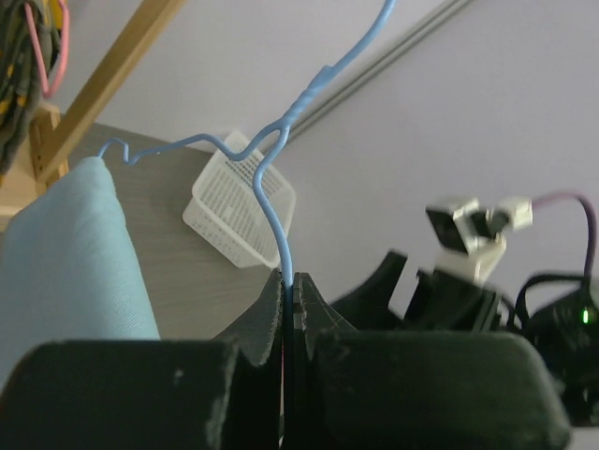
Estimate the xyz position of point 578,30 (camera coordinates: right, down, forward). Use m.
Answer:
(0.564, -0.397, 0.737)

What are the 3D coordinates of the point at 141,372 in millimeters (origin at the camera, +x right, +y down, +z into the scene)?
(-14, 12, 31)

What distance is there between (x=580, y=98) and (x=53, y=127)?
100.4 cm

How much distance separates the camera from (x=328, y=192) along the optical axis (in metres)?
1.047

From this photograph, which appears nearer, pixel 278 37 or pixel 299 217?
pixel 278 37

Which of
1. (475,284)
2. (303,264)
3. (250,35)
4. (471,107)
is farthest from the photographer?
(303,264)

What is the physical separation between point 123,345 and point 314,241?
3.394 ft

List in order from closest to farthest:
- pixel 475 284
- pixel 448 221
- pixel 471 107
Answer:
1. pixel 475 284
2. pixel 448 221
3. pixel 471 107

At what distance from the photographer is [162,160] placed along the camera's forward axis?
89.5 cm

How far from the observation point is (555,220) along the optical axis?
0.745 m

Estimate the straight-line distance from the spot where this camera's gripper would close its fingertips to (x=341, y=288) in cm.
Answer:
88.3

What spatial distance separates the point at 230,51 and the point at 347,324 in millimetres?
794

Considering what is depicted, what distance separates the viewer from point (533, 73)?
777 millimetres

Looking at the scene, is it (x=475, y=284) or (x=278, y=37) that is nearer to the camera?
(x=475, y=284)

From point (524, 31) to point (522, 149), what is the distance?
0.258 metres

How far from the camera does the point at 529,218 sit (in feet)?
0.865

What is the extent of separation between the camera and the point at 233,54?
30.50 inches

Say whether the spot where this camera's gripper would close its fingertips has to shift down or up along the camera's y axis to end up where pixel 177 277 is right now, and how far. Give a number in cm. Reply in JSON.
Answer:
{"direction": "down", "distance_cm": 8.7}

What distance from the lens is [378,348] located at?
3.3cm

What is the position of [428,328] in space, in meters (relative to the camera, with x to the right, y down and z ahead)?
(0.081, 0.064, 0.232)

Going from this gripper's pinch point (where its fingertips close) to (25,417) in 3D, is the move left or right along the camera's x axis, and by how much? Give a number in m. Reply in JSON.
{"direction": "left", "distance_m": 0.018}

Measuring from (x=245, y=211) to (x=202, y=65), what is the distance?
0.413 m

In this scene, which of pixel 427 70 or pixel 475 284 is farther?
pixel 427 70

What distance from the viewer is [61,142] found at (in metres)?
0.585

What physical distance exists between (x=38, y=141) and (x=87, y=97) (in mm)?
175

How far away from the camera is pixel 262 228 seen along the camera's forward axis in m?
1.043

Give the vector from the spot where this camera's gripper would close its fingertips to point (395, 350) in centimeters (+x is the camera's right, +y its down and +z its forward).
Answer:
(1.2, -0.7, -11.6)
